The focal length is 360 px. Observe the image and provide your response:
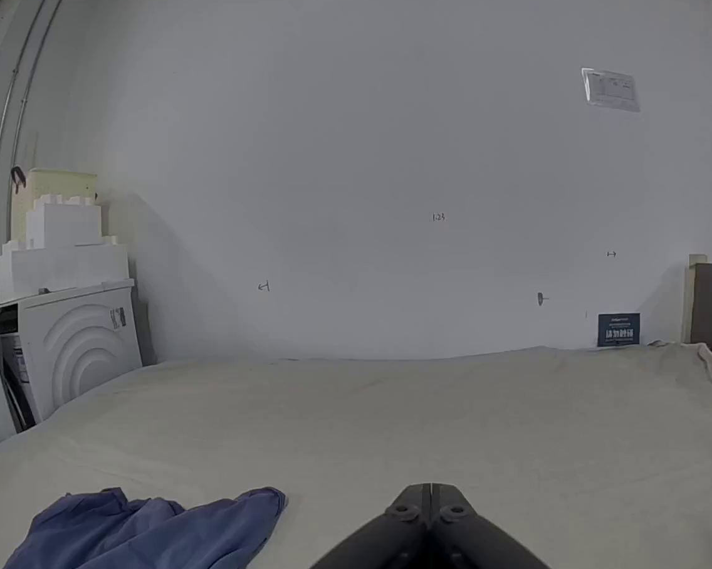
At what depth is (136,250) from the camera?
146.6 cm

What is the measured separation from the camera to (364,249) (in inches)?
47.65

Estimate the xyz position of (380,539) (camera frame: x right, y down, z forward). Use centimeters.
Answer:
(0.3, 6.0, 7.0)

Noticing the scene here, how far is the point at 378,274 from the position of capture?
3.947 feet

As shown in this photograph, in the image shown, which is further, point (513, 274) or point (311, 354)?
point (311, 354)

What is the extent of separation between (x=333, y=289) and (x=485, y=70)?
94.9cm

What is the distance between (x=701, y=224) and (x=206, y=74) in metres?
2.101

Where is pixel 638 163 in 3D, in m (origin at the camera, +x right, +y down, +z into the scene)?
(0.971, -0.483, 0.950)

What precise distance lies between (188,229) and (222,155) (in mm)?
322

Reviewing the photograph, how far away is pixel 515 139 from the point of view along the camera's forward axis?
1064 millimetres

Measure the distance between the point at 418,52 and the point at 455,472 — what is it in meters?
1.306

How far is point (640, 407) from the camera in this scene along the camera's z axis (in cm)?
51.7

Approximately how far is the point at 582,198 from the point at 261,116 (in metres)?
1.204

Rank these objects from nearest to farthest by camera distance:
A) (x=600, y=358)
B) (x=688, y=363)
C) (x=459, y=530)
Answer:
(x=459, y=530) → (x=688, y=363) → (x=600, y=358)

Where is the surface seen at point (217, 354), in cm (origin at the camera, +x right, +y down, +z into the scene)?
(-57.7, 26.7, 138.5)

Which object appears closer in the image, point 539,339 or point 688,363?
point 688,363

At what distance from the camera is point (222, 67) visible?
4.306 feet

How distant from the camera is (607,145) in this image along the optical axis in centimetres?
97.9

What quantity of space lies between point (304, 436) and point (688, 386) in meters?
0.858

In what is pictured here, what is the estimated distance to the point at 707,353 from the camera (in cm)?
64.8

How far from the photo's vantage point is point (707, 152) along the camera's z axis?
0.853 metres

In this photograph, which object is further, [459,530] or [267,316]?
[267,316]

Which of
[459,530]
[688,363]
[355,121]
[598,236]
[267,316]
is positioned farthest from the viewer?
[267,316]
